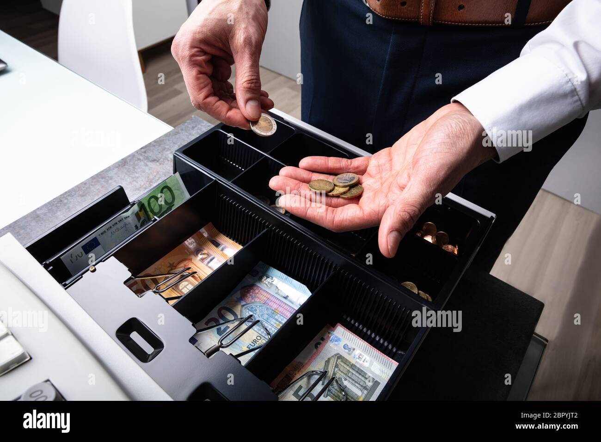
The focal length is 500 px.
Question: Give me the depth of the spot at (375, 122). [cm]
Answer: 55.4cm from the camera.

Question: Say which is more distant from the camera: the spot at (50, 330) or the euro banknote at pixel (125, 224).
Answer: The more distant is the euro banknote at pixel (125, 224).

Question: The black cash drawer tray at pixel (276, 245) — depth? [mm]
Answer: Estimated at 441mm.

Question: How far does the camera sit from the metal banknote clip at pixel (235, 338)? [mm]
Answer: 399mm, roughly.

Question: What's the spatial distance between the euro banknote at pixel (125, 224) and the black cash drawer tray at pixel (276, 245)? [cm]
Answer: The distance is about 13.0cm.

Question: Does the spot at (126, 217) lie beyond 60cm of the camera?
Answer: no

